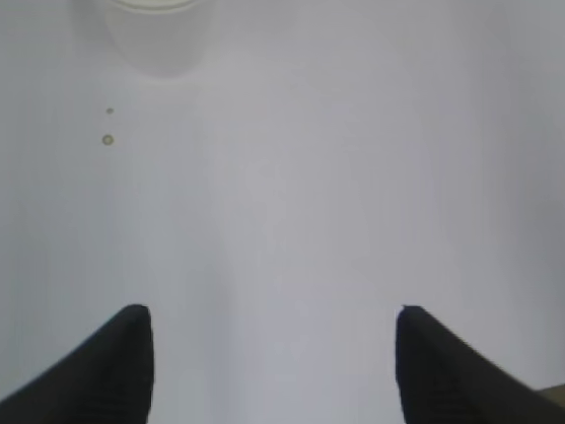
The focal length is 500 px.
[request] Describe the move, relative to the hand, that would put the fingertips at the cup. Answer in centimetres. No need to be exact. Don't use digits.
[reply] Left: six centimetres, then up: seven centimetres, then forward: twenty centimetres.
